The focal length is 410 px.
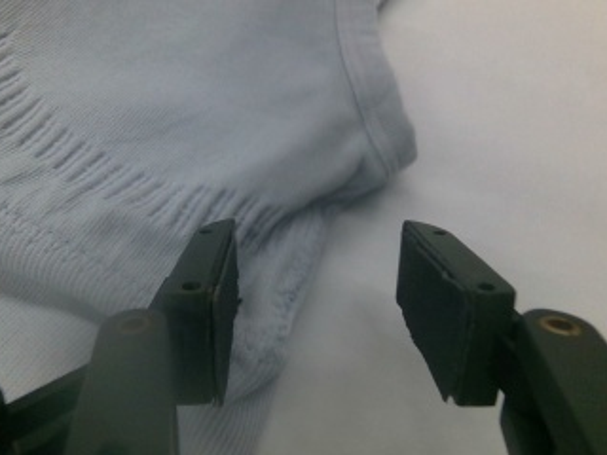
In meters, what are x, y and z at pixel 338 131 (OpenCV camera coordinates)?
(0.010, -0.027, 0.115)

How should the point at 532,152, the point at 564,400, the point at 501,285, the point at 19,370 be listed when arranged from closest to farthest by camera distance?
the point at 564,400
the point at 501,285
the point at 19,370
the point at 532,152

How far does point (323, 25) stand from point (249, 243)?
78 mm

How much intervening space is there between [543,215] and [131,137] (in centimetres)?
14.1

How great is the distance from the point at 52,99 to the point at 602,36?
23.6 cm

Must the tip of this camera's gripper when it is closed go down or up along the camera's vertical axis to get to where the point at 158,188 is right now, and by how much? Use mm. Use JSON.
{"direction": "up", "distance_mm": 20}

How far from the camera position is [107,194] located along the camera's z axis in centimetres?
11.6

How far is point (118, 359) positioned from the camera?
0.059 m

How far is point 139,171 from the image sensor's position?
121mm

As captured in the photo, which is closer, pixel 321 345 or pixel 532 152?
pixel 321 345

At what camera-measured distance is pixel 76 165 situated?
0.408 feet

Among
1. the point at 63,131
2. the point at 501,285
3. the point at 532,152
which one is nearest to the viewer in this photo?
the point at 501,285

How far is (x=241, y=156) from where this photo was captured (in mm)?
117

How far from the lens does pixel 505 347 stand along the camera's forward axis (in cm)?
7.0

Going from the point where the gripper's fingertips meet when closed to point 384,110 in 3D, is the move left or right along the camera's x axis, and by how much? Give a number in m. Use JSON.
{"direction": "right", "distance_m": 0.019}

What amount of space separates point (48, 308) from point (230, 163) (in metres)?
0.064

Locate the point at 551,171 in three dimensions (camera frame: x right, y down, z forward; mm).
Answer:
(91, -21, 155)

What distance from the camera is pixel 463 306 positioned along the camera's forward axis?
0.239 feet

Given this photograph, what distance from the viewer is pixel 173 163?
0.399 ft

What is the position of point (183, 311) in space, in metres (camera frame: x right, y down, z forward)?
(-0.021, 0.015, 0.070)

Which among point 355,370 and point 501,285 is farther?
point 355,370

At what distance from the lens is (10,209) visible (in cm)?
11.2

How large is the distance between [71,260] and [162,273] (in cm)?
2.5

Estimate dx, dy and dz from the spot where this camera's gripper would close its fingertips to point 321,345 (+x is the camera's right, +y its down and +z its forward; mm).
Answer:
(2, 26, 8)

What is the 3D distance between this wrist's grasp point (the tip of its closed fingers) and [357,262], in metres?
0.023

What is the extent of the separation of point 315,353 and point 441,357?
4.5cm
